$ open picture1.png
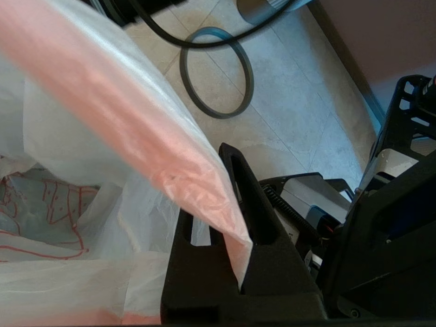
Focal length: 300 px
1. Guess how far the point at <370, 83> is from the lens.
about 134.1 centimetres
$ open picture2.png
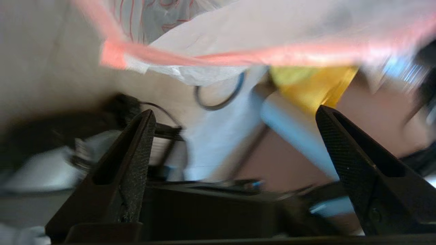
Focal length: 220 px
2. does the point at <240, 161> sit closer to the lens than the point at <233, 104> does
no
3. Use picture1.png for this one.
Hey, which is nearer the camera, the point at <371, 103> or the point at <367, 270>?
the point at <367, 270>
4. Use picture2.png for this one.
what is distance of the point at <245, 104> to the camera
about 115.1 centimetres
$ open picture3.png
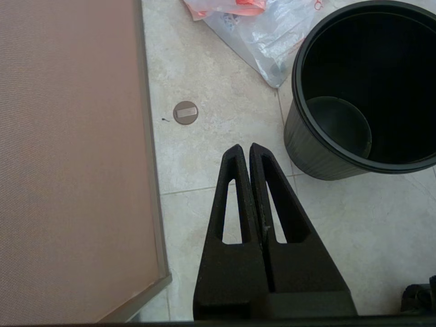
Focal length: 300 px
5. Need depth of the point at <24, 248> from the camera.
about 25.5 centimetres
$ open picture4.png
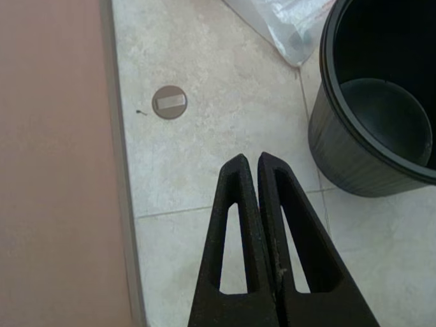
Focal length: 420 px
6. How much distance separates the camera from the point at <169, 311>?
about 61.9 centimetres
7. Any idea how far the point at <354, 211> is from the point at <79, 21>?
about 48.4 centimetres
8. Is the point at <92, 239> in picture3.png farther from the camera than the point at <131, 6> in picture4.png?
no
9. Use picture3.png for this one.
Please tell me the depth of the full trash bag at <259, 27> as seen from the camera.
about 67.9 centimetres
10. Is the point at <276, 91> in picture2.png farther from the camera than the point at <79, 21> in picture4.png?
yes
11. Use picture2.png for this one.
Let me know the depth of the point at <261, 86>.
about 112.0 centimetres
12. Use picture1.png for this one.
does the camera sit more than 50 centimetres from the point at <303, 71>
yes
